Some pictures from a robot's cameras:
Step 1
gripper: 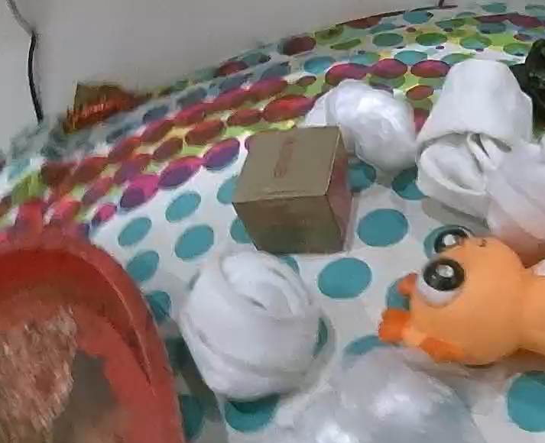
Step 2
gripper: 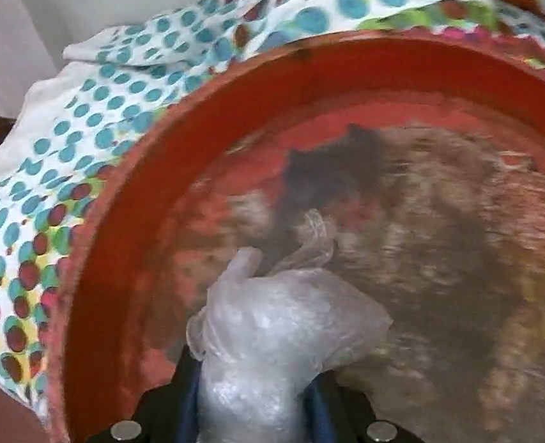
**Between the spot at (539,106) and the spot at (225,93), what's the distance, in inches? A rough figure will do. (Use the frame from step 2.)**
approximately 7 inches

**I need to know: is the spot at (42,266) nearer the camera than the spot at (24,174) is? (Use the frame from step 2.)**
yes

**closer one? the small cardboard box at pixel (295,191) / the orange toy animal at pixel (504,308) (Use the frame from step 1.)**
the orange toy animal

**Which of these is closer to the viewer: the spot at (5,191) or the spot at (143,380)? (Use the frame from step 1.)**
the spot at (143,380)

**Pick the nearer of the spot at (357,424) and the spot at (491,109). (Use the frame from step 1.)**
the spot at (357,424)

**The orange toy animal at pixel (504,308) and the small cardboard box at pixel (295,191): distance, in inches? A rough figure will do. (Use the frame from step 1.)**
approximately 4 inches

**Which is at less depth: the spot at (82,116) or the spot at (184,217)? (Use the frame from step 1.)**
the spot at (184,217)

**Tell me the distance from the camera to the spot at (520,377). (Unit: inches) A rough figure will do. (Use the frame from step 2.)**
approximately 6 inches

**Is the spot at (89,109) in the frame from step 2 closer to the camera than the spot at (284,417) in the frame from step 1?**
no

